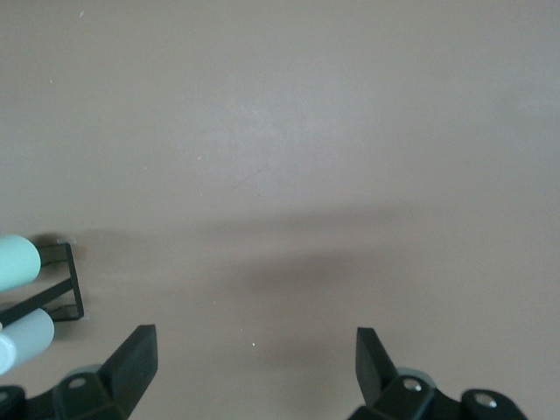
Depth reading at the spot at pixel (390, 111), in mm? Leave out the unit. -> 531
Depth reading at the spot at pixel (87, 56), in mm? Leave out the unit. -> 517
Depth reading at the spot at pixel (201, 111), in mm? Leave out the unit. -> 529
Depth reading at the spot at pixel (397, 64), in mm? Leave out the unit. -> 522
Depth reading at the spot at pixel (218, 182), in mm? Leave out the unit. -> 544
Depth reading at the spot at pixel (66, 146), in mm? Leave out the unit. -> 534
